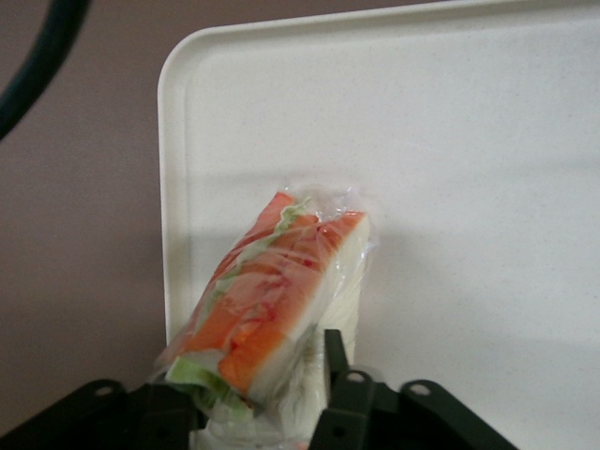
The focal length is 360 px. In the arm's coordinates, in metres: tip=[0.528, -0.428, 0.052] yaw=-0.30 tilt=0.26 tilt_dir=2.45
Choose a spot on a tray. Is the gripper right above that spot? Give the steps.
Tray: at (468, 141)
Where the gripper would land: (275, 346)
Gap right in the image ≈ 0.088 m
Gap up in the image ≈ 0.095 m
Image right, in the arm's axes = (cos(yaw), sin(yaw)) = (cos(-0.30), sin(-0.30)) = (0.955, -0.296)
Image up, in the arm's axes = (-sin(yaw), cos(yaw)) = (0.296, 0.955)
Move = gap right * image right + gap up * image up = 0.088 * (0.955, -0.296) + 0.095 * (0.296, 0.955) = (0.112, 0.065) m
Target = tip + move = (0.528, -0.428) + (0.112, 0.065) = (0.640, -0.363) m
Length of the move = sqrt(0.112^2 + 0.065^2) = 0.129 m
Lined up (within 0.02 m)? 0.129 >= 0.02, so no
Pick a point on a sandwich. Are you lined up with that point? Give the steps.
Sandwich: at (272, 292)
Where the gripper would land: (275, 346)
Gap right in the image ≈ 0.009 m
Gap up in the image ≈ 0.033 m
Image right, in the arm's axes = (cos(yaw), sin(yaw)) = (cos(-0.30), sin(-0.30)) = (0.955, -0.296)
Image up, in the arm's axes = (-sin(yaw), cos(yaw)) = (0.296, 0.955)
Move = gap right * image right + gap up * image up = 0.009 * (0.955, -0.296) + 0.033 * (0.296, 0.955) = (0.018, 0.029) m
Target = tip + move = (0.528, -0.428) + (0.018, 0.029) = (0.546, -0.399) m
Length of the move = sqrt(0.018^2 + 0.029^2) = 0.034 m
Lined up (within 0.02 m)? 0.034 >= 0.02, so no
